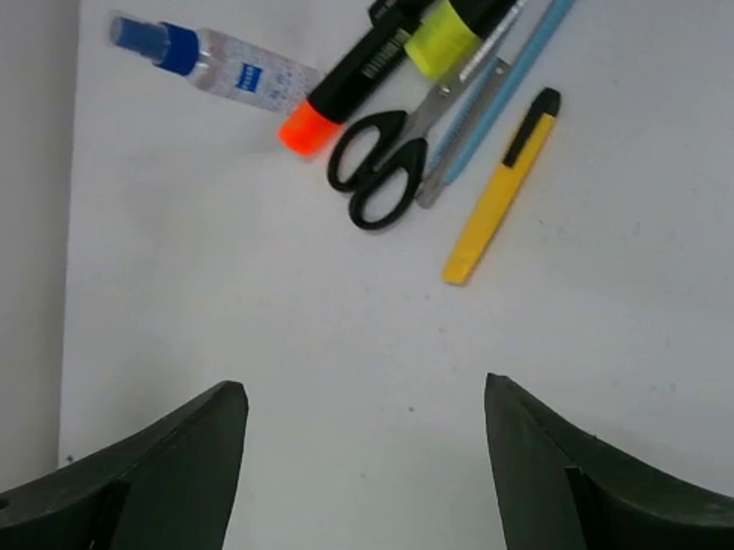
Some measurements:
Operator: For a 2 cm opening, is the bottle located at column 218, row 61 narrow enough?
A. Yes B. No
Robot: B
